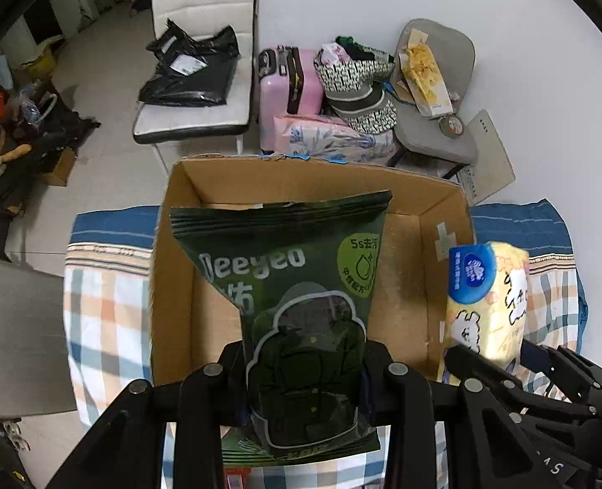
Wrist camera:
I want to know how far the grey chair seen at (435,136) is from the white chair seen at (201,112). Answer in centimeters. 86.4 cm or so.
please estimate depth for point (316,336)
Answer in centimeters. I'd say 7.7 cm.
Please report the distance between the lens and the dark green wipes pouch seen at (297,299). Answer in centimeters. That's 7.7 cm.
Please report the distance between the lens and the black bag seen at (192,73). Answer in centimeters. The camera is 69.9 cm from the black bag seen at (192,73).
Looking from the camera, how much further away is the grey chair seen at (435,136) than the plaid-covered bed seen at (104,299) in centimeters? 57.3 cm, approximately.
Depth check: which is nearer the camera, the open cardboard box seen at (448,212) or the white chair seen at (201,112)? The open cardboard box, I think.
point (130,192) further from lens than the pink suitcase seen at (289,82)
(yes/no) Yes.
Say how far the pink suitcase seen at (289,82) is from the dark green wipes pouch seen at (297,299). Answer in centimeters. Straight line: 88.3 cm.
